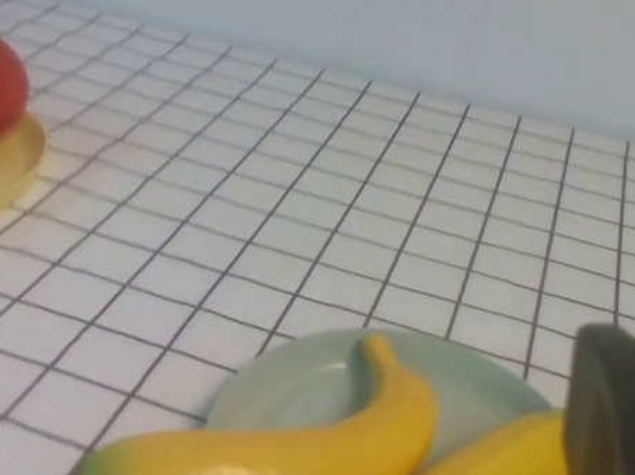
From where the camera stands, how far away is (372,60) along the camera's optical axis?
0.812 metres

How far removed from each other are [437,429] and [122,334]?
184 mm

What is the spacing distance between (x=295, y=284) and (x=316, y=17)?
1.171 feet

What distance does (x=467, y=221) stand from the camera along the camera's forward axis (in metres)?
0.635

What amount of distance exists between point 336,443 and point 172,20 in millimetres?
597

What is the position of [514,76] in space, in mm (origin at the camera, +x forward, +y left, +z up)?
(776, -179, 148)

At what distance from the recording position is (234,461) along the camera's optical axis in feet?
1.134

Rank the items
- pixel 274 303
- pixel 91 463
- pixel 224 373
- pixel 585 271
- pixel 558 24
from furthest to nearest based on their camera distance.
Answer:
pixel 558 24, pixel 585 271, pixel 274 303, pixel 224 373, pixel 91 463

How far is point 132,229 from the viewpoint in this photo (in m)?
0.571

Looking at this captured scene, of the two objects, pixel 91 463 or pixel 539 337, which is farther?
pixel 539 337

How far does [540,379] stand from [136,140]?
36.2cm

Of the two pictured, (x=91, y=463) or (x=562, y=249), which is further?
(x=562, y=249)

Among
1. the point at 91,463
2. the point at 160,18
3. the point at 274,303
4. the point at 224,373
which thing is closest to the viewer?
the point at 91,463

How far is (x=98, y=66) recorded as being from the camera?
2.551 feet

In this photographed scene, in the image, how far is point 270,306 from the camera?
522 millimetres

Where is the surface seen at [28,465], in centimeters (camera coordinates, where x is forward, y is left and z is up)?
(40.3, 13.6, -10.8)

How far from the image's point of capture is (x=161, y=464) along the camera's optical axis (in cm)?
33.1

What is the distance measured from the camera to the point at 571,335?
53.7 cm

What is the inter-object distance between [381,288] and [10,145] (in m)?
0.289

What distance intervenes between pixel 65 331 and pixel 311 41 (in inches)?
17.34

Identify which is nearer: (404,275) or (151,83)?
(404,275)

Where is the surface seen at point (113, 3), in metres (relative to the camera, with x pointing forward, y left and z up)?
(0.871, 0.208, 0.240)

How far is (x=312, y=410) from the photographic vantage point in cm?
44.8
